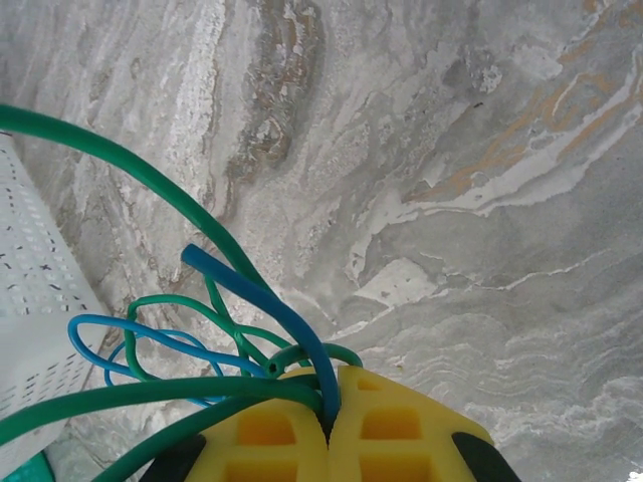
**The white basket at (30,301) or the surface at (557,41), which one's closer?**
surface at (557,41)

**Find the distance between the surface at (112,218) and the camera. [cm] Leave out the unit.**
30.6

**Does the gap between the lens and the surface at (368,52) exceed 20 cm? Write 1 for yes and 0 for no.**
0

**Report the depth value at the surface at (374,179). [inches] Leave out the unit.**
6.8

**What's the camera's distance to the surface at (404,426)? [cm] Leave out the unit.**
7.2

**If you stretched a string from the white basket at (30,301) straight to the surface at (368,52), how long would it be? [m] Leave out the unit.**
0.272

